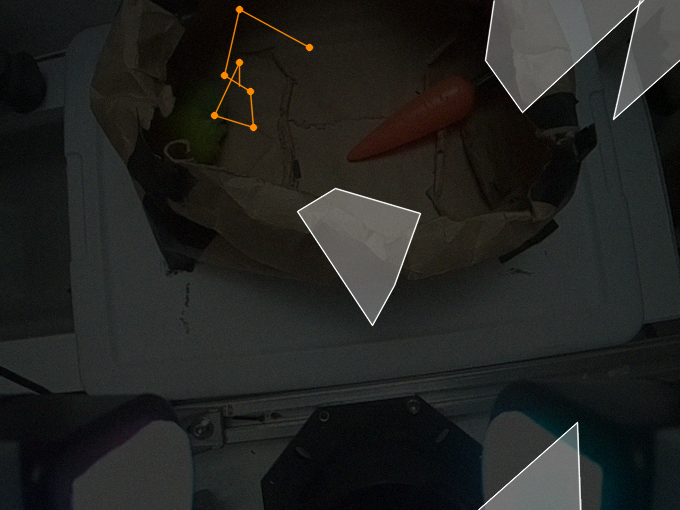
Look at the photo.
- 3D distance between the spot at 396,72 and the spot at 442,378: 9.3in
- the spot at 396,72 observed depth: 12.5in
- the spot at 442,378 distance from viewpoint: 11.9in
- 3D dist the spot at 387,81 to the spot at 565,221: 7.0in
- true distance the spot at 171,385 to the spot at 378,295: 6.7in
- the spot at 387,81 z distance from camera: 12.5in
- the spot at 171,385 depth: 11.5in
